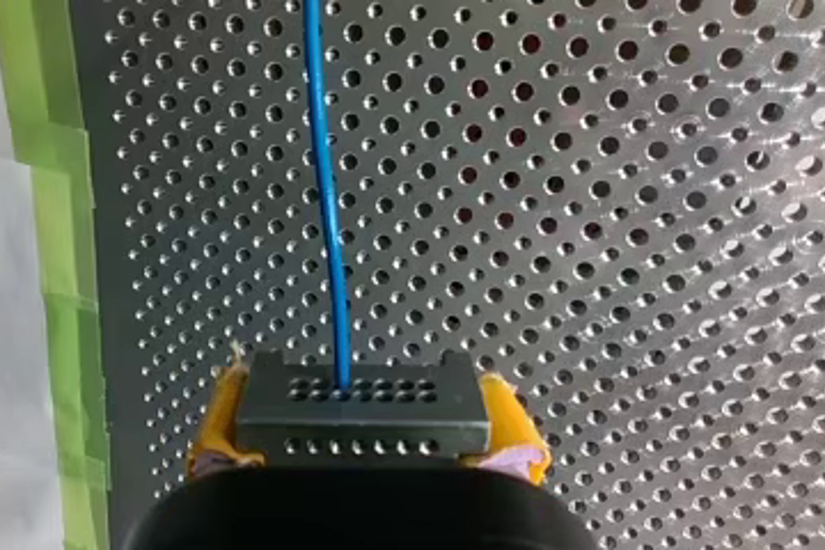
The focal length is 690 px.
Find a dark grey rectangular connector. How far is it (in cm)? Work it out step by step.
Pixel: (406, 418)
Edge pixels: (239, 409), (484, 409)
Apparent size = 484 − 239 = 245 px
Physical size ≈ 4.0 cm
Depth = focal length × physical size / apparent size = 690 × 4.0 / 245 = 11.3 cm
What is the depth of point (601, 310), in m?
0.340
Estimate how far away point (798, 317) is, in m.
0.314
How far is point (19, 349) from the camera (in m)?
0.473
